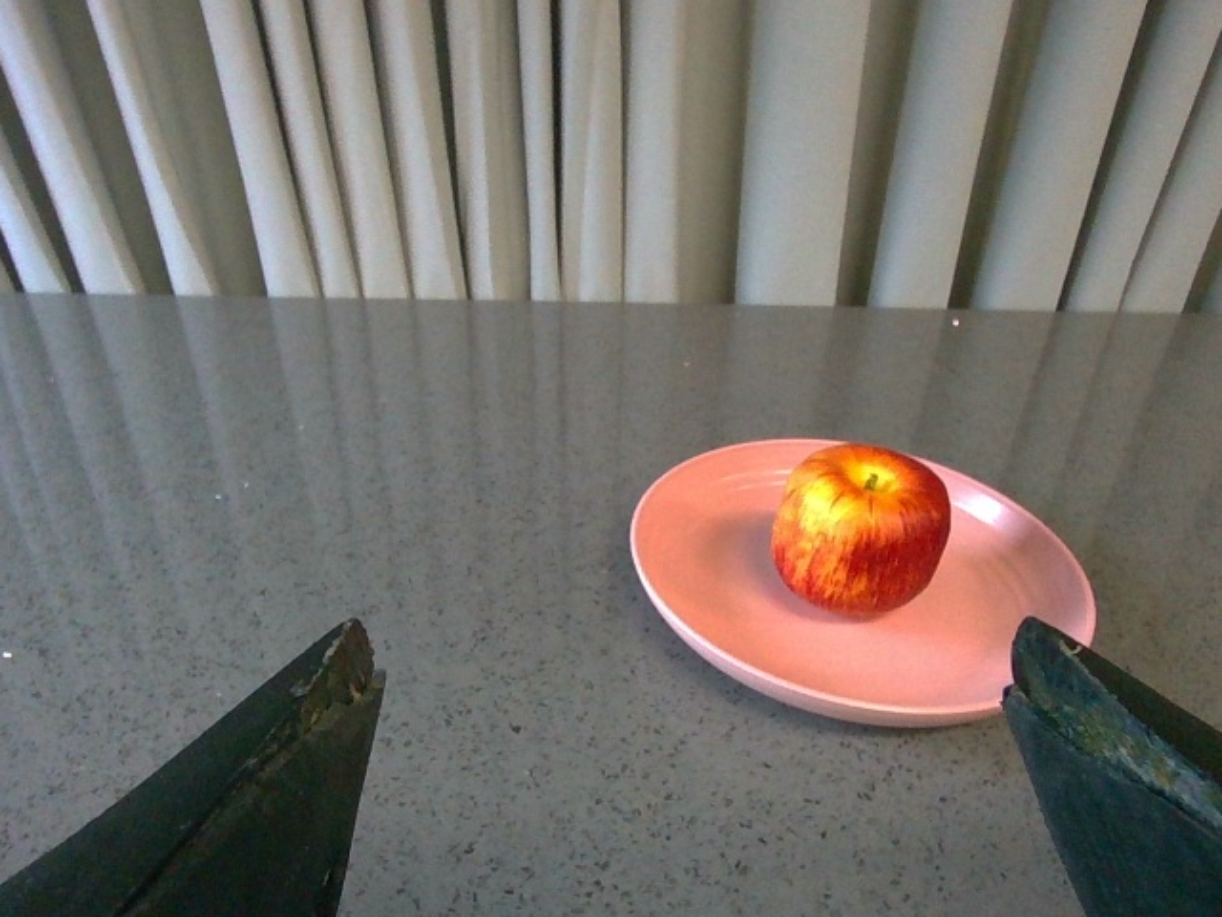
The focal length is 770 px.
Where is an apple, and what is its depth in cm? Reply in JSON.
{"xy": [863, 516], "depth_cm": 29.3}
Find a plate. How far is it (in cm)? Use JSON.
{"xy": [927, 663], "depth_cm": 30.9}
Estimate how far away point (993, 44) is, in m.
0.604
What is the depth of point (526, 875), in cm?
23.0
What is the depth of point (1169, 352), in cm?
64.2
